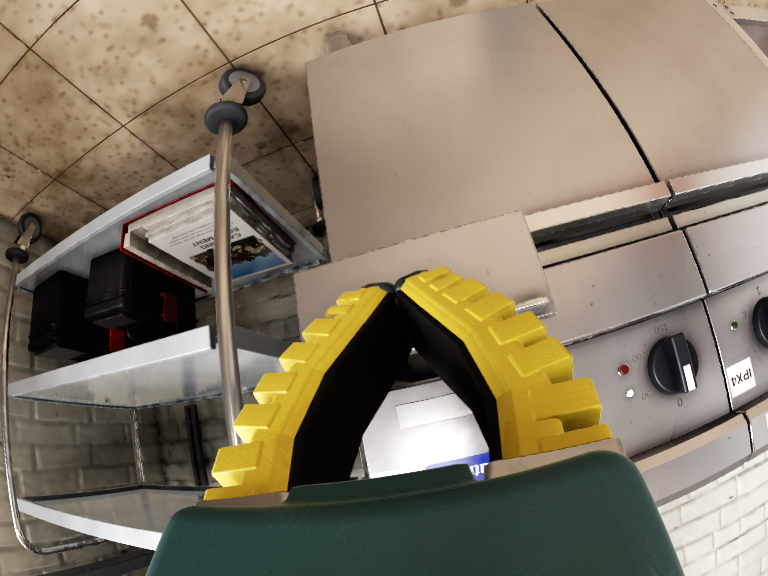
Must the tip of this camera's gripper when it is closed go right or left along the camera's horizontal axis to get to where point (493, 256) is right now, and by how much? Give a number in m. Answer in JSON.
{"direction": "right", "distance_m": 0.049}

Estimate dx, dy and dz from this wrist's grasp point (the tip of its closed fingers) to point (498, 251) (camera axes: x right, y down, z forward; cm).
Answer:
(5.1, -2.8, 5.1)

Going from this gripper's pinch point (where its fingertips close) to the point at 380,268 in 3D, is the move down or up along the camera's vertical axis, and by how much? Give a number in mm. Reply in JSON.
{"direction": "up", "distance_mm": 20}

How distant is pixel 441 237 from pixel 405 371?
290 millimetres

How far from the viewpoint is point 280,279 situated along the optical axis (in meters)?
1.288

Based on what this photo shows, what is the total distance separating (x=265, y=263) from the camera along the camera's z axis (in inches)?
33.65

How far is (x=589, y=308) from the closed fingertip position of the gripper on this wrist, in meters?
0.278

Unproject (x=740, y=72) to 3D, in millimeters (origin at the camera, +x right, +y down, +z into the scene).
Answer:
(579, -350, 356)

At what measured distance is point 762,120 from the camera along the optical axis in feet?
1.084

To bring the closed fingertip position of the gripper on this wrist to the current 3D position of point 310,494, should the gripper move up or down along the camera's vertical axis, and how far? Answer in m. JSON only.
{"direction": "down", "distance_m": 0.025}

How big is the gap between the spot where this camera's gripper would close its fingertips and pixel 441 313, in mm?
35

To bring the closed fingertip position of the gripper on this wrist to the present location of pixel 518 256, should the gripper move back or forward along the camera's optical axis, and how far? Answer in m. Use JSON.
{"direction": "forward", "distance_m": 0.047}

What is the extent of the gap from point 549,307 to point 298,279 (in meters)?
0.136

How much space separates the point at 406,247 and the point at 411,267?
0.039 feet

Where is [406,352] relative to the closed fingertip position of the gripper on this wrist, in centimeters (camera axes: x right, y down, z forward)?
(0.1, 1.3, -0.4)

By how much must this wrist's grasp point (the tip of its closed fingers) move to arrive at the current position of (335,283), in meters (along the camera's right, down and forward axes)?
(-0.034, -0.012, 0.068)

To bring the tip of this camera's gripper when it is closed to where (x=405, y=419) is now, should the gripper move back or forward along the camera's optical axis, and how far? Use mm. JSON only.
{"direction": "forward", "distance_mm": 228}

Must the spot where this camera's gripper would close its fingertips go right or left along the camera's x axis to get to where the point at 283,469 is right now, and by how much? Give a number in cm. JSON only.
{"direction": "left", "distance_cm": 2.8}

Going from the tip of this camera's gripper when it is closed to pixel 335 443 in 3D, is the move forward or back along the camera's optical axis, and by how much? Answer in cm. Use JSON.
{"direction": "back", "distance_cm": 4.7}

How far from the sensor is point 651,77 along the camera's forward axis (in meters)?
0.393
